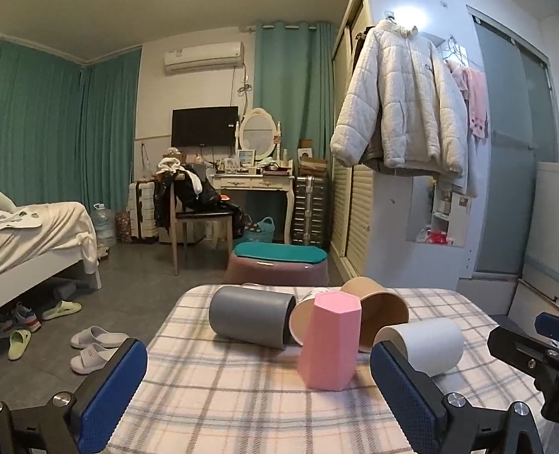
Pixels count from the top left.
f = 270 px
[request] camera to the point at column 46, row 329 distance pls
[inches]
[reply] 38.0
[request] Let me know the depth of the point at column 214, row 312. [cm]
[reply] 32.7
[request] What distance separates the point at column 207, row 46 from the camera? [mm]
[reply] 2486
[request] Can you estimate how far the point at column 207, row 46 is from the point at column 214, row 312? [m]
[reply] 3.112
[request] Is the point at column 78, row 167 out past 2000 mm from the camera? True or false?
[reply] True.
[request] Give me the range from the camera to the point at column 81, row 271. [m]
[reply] 1.445
